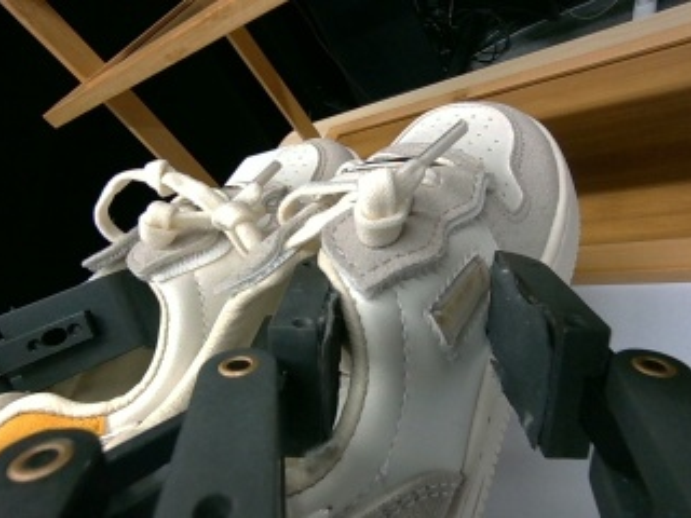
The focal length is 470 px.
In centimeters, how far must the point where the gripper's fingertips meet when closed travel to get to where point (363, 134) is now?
40.0

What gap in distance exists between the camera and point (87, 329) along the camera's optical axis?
13.2 cm

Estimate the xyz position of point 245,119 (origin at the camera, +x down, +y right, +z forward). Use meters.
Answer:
(-0.438, -0.313, 1.493)

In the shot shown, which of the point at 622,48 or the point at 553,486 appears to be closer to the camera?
the point at 553,486

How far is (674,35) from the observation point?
12.45 inches

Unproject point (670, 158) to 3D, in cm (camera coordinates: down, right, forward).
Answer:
(-5.7, 18.5, 25.4)

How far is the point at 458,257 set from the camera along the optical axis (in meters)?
0.099

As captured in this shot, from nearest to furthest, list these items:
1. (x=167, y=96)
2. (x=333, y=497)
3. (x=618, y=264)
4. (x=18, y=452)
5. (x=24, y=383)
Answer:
(x=18, y=452), (x=333, y=497), (x=24, y=383), (x=618, y=264), (x=167, y=96)

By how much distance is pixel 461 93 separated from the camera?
0.425 metres

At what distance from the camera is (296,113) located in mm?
478

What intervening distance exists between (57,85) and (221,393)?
3.933 ft

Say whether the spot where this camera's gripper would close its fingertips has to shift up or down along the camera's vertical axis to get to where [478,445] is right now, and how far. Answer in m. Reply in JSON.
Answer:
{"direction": "down", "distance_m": 0.028}

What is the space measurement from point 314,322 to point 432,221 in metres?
0.040

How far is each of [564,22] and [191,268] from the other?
210.3cm

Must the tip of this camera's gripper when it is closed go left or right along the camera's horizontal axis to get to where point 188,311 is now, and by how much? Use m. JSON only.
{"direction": "left", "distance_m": 0.052}

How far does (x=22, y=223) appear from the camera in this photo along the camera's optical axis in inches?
39.84

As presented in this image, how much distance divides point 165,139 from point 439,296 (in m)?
0.328

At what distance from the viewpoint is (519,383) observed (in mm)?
82

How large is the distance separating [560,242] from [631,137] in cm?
21.2

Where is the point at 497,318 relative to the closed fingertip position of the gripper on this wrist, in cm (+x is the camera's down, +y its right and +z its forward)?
(0.3, 1.4, -2.0)

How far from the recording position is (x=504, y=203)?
123 millimetres

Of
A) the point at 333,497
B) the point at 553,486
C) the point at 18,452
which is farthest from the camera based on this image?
the point at 553,486

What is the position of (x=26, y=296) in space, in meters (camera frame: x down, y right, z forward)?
(0.080, -0.672, 1.027)

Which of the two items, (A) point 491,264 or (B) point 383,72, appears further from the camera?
(B) point 383,72

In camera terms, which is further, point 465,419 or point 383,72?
point 383,72

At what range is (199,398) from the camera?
63mm

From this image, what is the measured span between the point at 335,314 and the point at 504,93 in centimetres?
36.8
